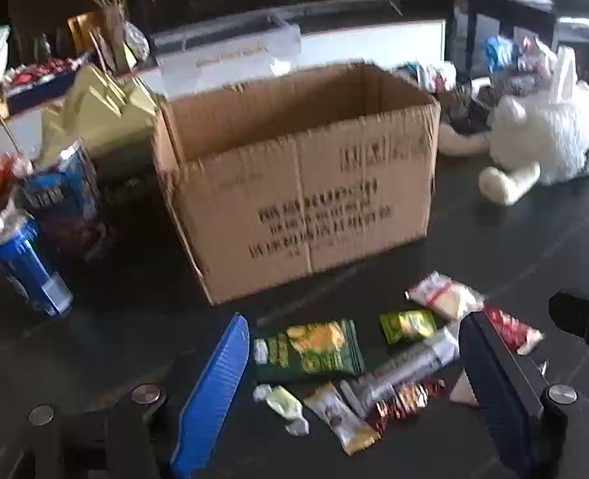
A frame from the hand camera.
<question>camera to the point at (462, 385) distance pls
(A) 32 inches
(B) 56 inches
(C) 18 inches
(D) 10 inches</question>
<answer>(D)</answer>
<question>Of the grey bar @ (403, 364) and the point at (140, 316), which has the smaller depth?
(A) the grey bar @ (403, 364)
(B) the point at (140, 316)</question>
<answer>(A)</answer>
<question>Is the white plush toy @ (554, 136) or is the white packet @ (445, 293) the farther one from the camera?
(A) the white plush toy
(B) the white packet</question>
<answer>(A)</answer>
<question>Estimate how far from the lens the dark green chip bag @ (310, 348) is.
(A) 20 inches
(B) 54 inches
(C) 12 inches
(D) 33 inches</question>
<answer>(C)</answer>
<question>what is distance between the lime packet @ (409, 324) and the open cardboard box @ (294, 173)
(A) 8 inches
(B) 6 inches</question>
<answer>(B)</answer>
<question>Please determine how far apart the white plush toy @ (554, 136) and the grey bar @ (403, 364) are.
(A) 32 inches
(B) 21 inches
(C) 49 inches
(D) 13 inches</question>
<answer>(D)</answer>
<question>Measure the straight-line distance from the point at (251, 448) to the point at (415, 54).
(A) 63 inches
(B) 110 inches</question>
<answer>(A)</answer>
